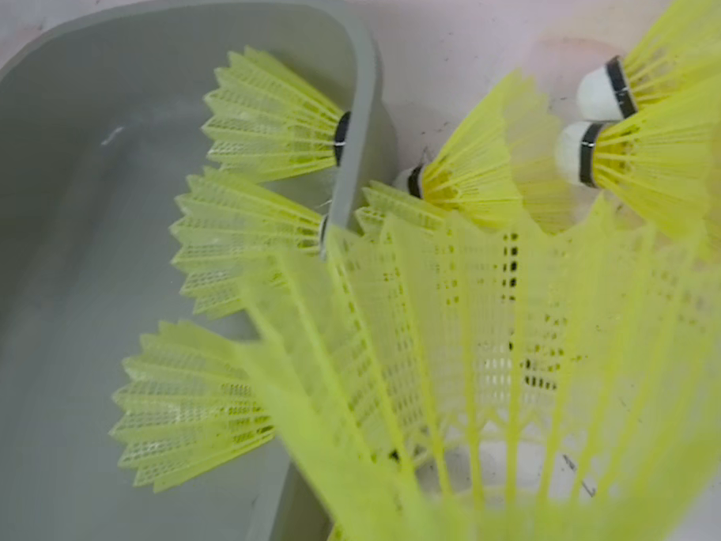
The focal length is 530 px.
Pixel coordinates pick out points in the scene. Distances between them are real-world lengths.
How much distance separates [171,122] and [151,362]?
182 millimetres

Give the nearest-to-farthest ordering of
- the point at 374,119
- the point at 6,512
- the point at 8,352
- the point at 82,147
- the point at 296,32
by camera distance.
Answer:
the point at 374,119, the point at 296,32, the point at 6,512, the point at 8,352, the point at 82,147

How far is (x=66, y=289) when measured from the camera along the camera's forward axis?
1.183ft

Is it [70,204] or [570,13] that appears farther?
[70,204]

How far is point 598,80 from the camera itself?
0.676 ft

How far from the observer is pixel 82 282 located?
1.168 feet

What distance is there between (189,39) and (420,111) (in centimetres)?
12.8

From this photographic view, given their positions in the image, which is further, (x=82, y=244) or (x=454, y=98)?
(x=82, y=244)

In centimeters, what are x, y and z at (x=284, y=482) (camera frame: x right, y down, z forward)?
(-2.2, 6.2, 17.5)

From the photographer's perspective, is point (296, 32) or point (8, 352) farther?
point (8, 352)

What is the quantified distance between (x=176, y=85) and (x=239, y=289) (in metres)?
0.155

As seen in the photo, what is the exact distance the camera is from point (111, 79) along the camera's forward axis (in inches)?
14.04

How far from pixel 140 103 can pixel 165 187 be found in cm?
5.6

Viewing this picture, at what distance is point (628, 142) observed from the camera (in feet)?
0.593

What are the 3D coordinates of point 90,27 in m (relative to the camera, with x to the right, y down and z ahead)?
(-0.138, -0.121, 0.329)

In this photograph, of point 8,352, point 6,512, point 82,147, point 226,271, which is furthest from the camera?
point 82,147

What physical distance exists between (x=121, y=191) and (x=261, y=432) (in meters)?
0.198

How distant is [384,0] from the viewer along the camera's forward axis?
32.2 centimetres

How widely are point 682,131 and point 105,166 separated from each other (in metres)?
0.341

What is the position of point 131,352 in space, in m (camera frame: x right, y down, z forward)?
(-0.114, 0.041, 0.316)

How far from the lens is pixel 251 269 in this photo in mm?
247

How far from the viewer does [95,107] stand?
1.221ft

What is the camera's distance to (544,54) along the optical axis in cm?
25.4
